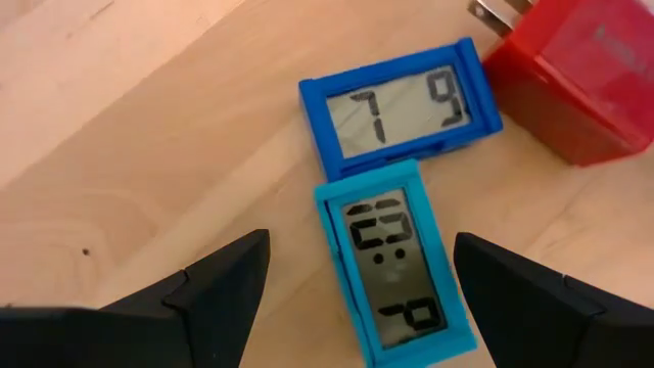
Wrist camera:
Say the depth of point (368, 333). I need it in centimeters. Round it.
It's 10 cm away.
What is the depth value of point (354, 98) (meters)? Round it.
Point (354, 98) sits about 0.11 m away.
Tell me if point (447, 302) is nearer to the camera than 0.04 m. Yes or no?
no
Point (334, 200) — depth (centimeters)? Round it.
It's 11 cm away.
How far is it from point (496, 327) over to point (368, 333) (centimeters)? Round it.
I'd say 4 cm.
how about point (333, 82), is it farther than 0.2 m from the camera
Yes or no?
no
